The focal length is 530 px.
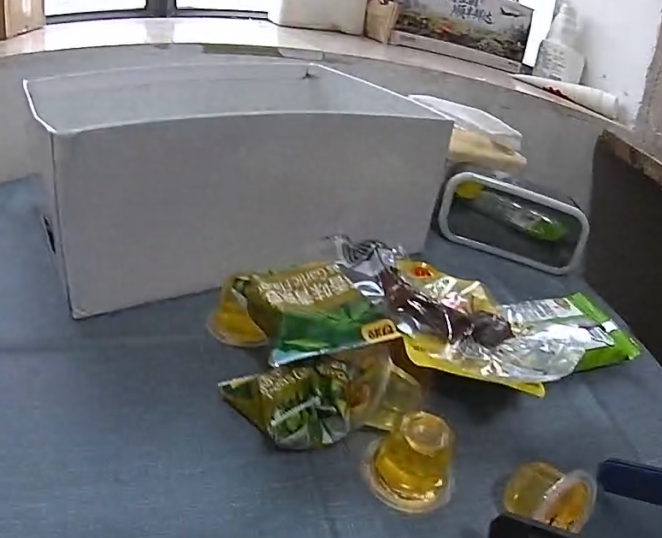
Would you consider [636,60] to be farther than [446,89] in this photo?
Yes

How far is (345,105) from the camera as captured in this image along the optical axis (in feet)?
1.644

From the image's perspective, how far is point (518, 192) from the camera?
449mm

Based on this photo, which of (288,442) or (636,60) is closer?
(288,442)

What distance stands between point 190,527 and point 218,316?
0.455 feet

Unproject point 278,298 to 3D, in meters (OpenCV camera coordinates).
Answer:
(-0.025, 0.014, 0.247)

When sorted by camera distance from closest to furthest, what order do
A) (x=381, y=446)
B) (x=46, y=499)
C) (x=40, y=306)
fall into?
(x=46, y=499)
(x=381, y=446)
(x=40, y=306)

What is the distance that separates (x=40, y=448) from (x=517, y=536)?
0.217 metres

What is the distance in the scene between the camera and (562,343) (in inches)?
10.98

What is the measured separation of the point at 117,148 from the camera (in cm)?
26.1

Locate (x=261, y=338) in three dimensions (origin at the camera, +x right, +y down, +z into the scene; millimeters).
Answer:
(-40, 40, 302)

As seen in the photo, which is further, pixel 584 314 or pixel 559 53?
pixel 559 53

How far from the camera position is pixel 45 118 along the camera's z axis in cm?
40.0

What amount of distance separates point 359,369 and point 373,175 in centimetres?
17.4

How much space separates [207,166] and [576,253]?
34.4 cm

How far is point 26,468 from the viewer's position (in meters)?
0.198

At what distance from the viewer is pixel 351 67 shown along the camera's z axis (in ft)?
2.044

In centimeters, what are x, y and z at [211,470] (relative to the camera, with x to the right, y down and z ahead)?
(-5.3, 9.1, 22.0)

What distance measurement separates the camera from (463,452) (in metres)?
0.259

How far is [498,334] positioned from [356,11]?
33.12 inches

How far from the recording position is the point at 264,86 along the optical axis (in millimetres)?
509

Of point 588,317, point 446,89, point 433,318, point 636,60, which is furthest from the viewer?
point 636,60

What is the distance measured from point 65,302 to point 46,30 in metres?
0.717
